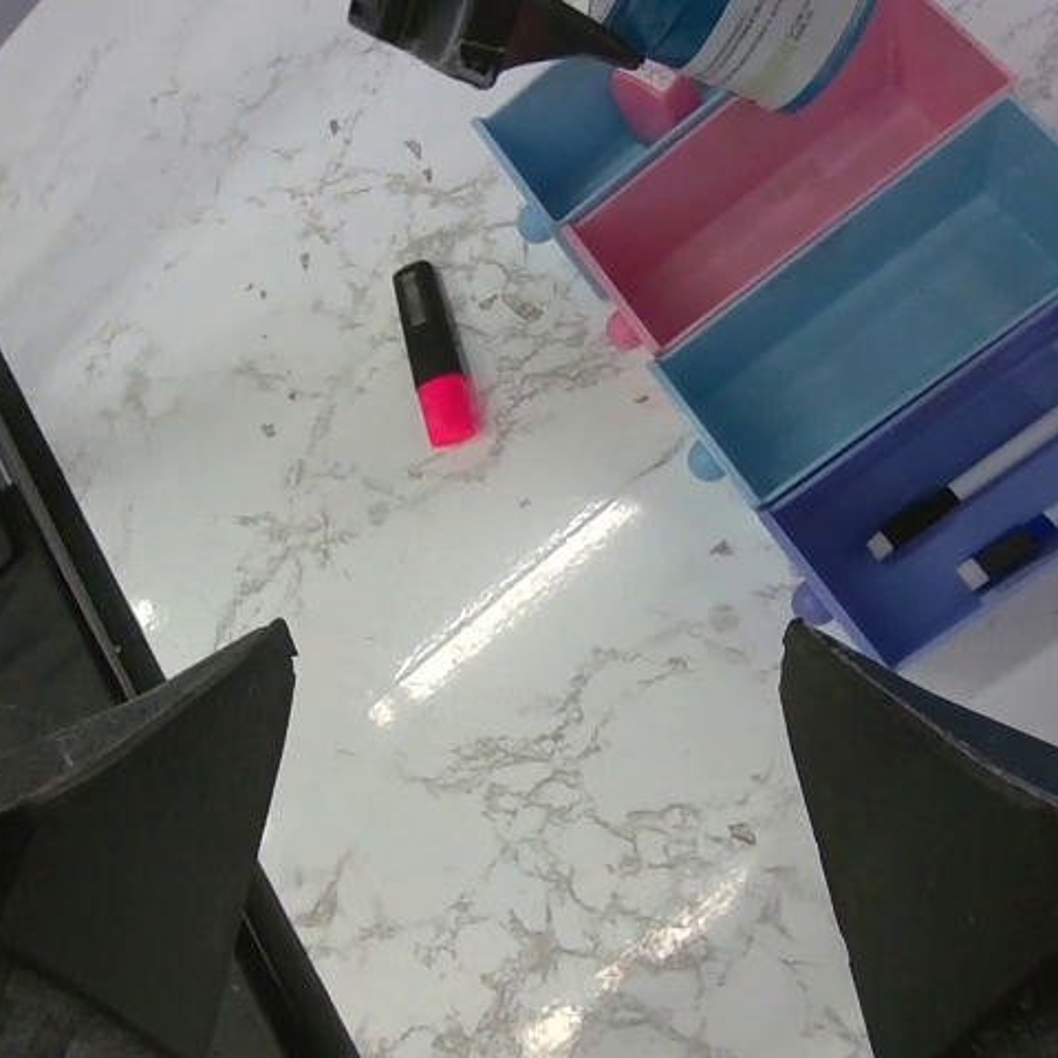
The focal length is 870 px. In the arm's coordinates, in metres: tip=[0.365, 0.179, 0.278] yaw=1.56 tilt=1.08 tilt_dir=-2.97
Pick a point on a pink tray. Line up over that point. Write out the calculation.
Pink tray: at (757, 181)
Going straight down, the gripper lands at: (725, 676)
Error right in the picture ~ 0.027 m
Error up in the picture ~ 0.236 m
Picture right, in the arm's axes = (cos(yaw), sin(yaw)) = (cos(1.56), sin(1.56)) = (0.011, 1.000)
Picture up, in the arm's axes = (-sin(yaw), cos(yaw)) = (-1.000, 0.011)
Move = error right * picture right + error up * picture up = 0.027 * (0.011, 1.000) + 0.236 * (-1.000, 0.011) = (-0.236, 0.030) m
Target = tip + move = (0.365, 0.179) + (-0.236, 0.030) = (0.129, 0.209) m
Length of the move = sqrt((-0.236)**2 + 0.030**2) = 0.238 m
Already lined up (within 0.02 m)? 0.238 >= 0.02, so no
